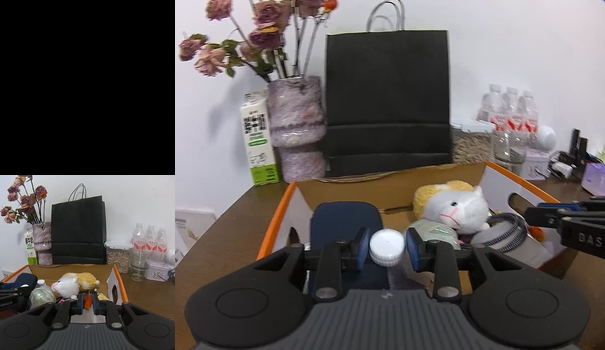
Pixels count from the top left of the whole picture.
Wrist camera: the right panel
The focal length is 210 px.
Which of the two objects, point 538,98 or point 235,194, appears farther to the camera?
point 235,194

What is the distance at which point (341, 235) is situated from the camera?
177 mm

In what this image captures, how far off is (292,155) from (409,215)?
0.939 feet

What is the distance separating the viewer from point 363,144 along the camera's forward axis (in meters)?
0.418

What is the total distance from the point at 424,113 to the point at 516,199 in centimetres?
23.9

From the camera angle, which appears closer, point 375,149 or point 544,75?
point 375,149

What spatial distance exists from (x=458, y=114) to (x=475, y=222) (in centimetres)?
38.7

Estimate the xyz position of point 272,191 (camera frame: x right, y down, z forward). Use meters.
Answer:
(-0.269, 0.035, 0.418)

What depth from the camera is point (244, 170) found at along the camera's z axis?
0.541 m

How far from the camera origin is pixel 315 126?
0.413 meters

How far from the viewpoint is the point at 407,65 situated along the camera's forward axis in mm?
368

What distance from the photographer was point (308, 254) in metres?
0.093

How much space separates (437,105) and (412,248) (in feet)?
1.119

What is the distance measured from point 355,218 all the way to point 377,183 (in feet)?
0.390

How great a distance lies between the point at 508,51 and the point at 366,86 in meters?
0.427

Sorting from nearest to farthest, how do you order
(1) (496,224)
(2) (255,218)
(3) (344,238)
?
(3) (344,238)
(1) (496,224)
(2) (255,218)

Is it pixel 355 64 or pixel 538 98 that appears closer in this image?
pixel 355 64

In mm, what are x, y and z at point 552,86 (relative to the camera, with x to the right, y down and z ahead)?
(527, -294, 473)

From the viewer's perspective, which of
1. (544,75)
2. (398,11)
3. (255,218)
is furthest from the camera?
(544,75)

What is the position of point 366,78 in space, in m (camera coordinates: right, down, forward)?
(-0.047, -0.192, 0.377)

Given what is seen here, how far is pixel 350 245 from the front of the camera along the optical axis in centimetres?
10.6

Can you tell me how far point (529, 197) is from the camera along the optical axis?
24.4 cm

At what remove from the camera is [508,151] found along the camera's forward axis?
1.420 feet
